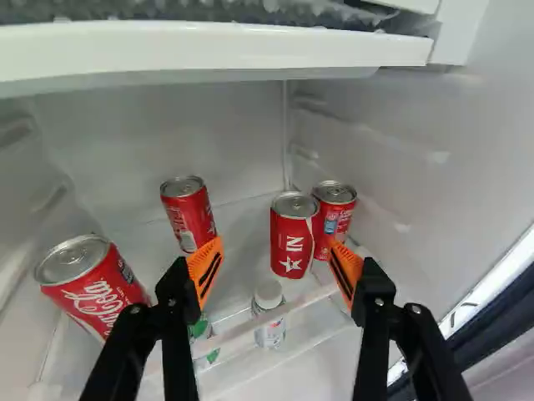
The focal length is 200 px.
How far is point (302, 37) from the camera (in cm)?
9.4
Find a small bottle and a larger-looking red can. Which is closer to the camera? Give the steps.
Small bottle: at (269, 336), depth ~ 31.9 cm
Larger-looking red can: at (184, 194), depth ~ 24.7 cm
Comparison: 24.7 < 31.9
Answer: larger-looking red can
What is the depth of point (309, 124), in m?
0.337
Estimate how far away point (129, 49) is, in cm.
7.4
